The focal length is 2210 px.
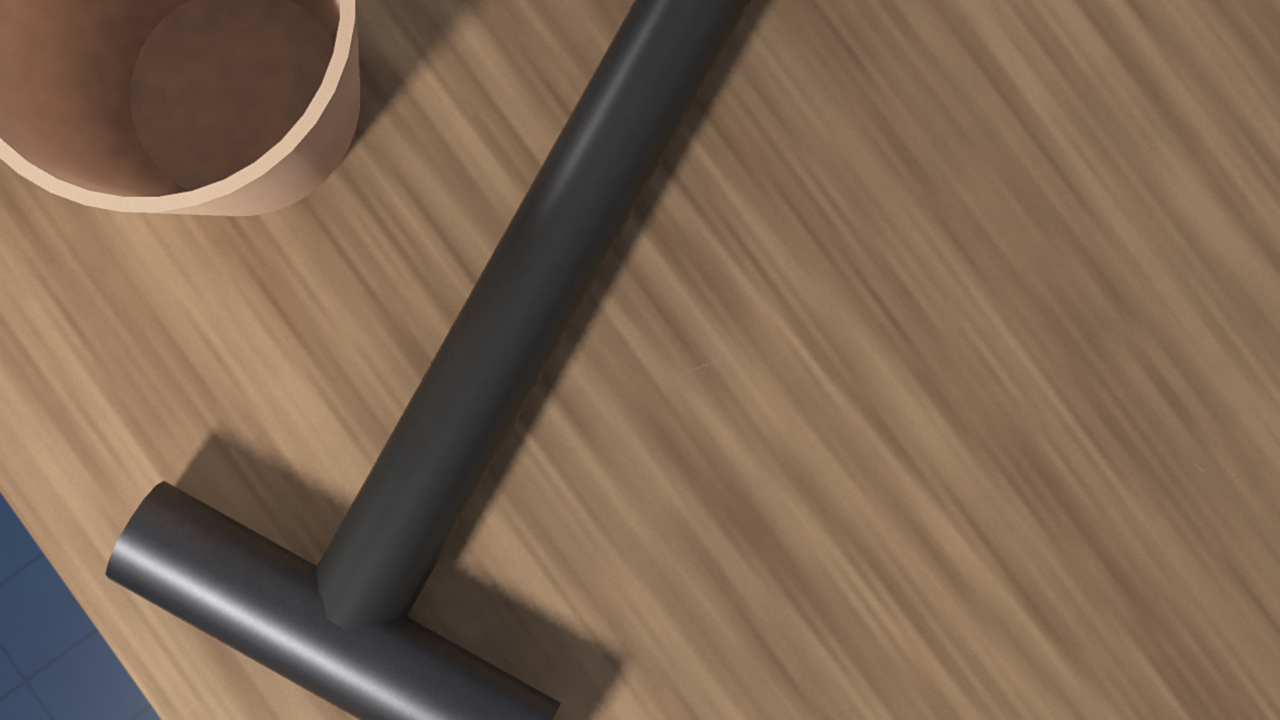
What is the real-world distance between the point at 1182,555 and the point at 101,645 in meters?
0.973

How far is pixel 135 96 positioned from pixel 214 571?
0.122m

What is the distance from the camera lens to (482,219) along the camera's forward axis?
21.66 inches

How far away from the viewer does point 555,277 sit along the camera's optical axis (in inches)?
20.65

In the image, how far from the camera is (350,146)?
551 millimetres

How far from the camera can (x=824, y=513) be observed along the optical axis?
1.790 ft

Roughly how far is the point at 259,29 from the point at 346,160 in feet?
0.128

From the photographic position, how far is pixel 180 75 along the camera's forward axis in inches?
21.59

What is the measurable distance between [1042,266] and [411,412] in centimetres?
16.0

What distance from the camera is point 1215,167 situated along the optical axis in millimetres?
551

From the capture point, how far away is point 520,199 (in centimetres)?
55.0

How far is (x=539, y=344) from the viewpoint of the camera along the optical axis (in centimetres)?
52.6

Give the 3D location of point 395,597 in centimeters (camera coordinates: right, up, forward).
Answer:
(-5.8, -5.6, 52.2)

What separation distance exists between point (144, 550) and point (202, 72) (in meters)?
0.120

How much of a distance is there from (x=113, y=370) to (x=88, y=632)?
88.1cm

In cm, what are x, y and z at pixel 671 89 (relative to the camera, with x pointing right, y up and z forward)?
(0.8, 6.5, 52.8)

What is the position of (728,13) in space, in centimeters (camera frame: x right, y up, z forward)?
(2.1, 8.4, 53.2)

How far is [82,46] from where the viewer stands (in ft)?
1.691
